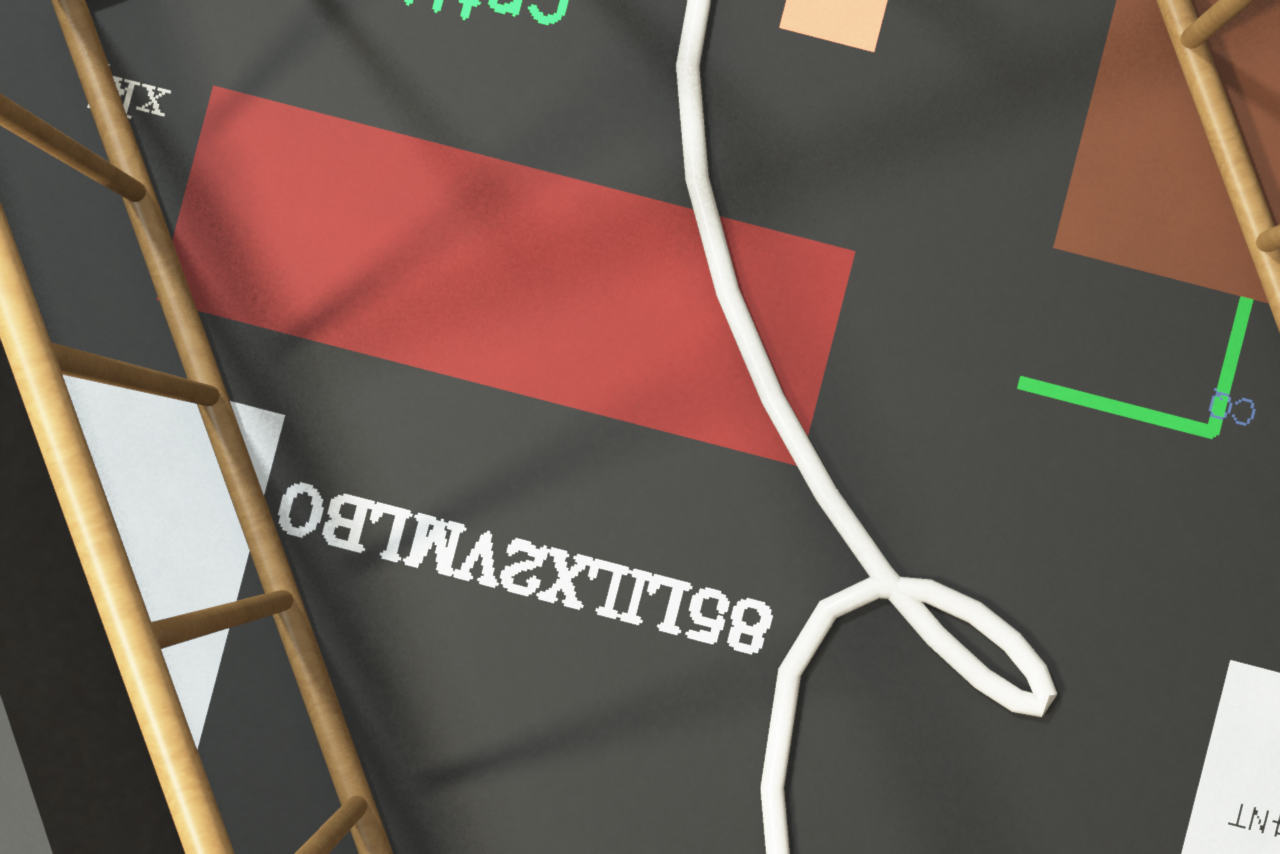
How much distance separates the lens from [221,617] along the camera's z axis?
522 mm

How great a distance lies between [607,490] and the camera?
638 millimetres

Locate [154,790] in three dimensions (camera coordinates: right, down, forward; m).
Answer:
(-0.108, 0.081, 0.623)

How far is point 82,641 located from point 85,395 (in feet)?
0.216

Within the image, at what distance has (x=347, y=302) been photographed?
639 millimetres

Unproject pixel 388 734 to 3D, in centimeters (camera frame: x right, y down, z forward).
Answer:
(-5.7, 7.0, 63.6)

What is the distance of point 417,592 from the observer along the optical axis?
2.090 ft

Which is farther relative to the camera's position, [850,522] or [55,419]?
[850,522]

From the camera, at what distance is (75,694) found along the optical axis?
0.577m

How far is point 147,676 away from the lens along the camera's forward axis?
0.441 meters

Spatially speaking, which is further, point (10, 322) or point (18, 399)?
point (18, 399)

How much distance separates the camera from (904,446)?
63.8 cm

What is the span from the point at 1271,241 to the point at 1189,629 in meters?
0.091

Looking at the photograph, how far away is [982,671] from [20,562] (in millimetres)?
215

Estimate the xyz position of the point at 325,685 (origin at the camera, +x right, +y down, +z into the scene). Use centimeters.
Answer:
(-7.1, 5.8, 62.9)

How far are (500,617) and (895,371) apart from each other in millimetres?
106

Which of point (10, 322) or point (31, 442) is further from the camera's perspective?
point (31, 442)

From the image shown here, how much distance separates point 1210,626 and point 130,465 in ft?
0.818

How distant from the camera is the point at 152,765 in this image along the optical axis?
0.629 m

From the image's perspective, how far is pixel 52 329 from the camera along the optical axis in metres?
0.639

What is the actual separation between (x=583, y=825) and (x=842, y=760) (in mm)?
61
